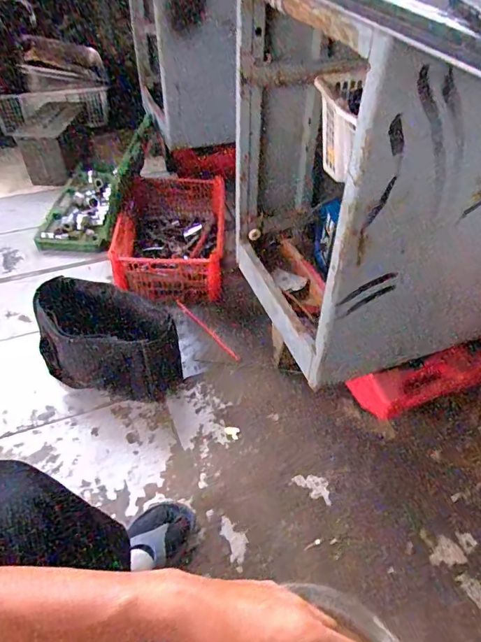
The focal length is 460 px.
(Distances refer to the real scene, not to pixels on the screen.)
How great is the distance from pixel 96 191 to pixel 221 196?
0.431m

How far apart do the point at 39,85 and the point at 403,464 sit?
1.735 metres

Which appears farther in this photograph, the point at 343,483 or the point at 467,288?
the point at 343,483

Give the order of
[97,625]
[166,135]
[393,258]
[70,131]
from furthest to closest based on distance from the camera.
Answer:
[70,131], [166,135], [393,258], [97,625]

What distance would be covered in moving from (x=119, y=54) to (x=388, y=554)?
1.727m

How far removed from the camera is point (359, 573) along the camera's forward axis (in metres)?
0.777

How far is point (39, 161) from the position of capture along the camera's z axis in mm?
1708

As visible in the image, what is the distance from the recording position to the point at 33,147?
1.666 meters

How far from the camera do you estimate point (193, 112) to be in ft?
4.574

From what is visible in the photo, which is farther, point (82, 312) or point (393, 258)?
point (82, 312)

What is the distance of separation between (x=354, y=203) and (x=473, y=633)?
0.687 m

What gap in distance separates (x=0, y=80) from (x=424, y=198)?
1.785 metres

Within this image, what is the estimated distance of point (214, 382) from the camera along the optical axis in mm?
1048

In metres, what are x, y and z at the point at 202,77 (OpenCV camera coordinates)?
(-0.106, -0.676, 1.274)

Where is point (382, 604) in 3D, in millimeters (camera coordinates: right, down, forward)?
(231, 460, 746)

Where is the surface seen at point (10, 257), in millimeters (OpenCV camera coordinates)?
(-658, -183, 1316)

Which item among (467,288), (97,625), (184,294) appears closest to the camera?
(97,625)

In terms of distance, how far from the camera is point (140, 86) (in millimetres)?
1611

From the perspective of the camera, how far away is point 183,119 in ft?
4.686

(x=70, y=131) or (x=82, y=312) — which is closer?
(x=82, y=312)

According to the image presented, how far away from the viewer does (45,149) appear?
5.512ft

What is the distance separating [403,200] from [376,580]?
0.618m

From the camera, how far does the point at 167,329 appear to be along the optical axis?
3.523 feet
